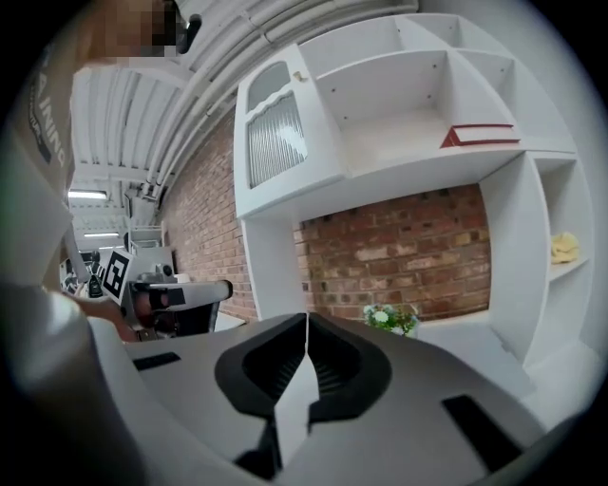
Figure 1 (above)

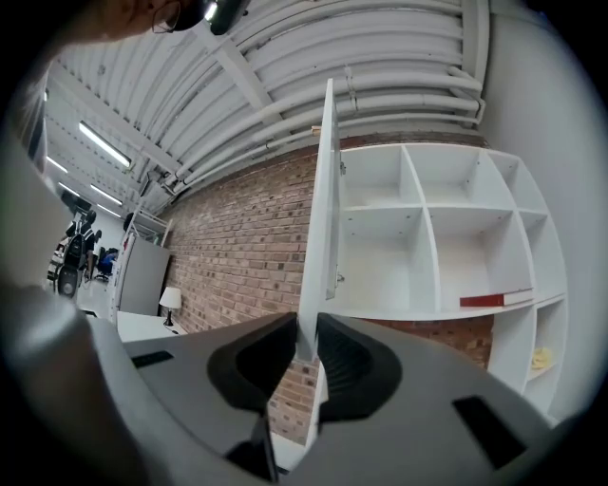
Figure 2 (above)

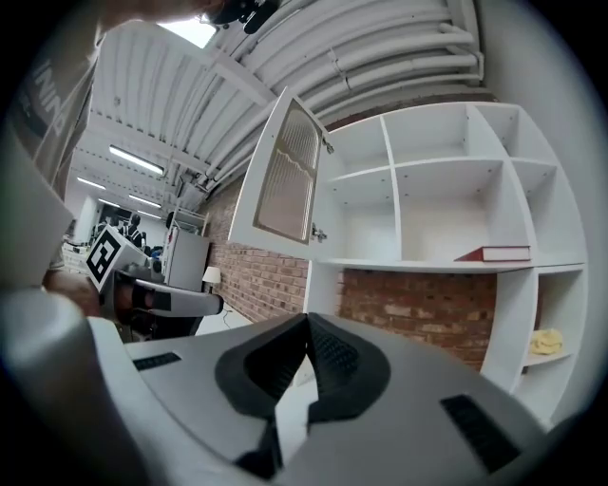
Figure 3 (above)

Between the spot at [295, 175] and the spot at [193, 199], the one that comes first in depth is the spot at [295, 175].
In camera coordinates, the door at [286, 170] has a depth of 40.3 centimetres.
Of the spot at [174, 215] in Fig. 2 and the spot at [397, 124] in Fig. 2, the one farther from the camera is the spot at [174, 215] in Fig. 2.
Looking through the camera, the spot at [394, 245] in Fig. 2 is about 56.6 centimetres away.
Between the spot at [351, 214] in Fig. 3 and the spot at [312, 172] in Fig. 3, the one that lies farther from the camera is the spot at [351, 214] in Fig. 3.
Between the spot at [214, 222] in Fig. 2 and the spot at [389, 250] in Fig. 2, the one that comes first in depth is the spot at [389, 250] in Fig. 2.
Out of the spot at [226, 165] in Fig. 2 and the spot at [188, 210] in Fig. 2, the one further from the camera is the spot at [188, 210] in Fig. 2.
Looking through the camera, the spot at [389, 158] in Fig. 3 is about 40.2 centimetres away.
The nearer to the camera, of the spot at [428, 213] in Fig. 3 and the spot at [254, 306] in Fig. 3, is the spot at [428, 213] in Fig. 3.
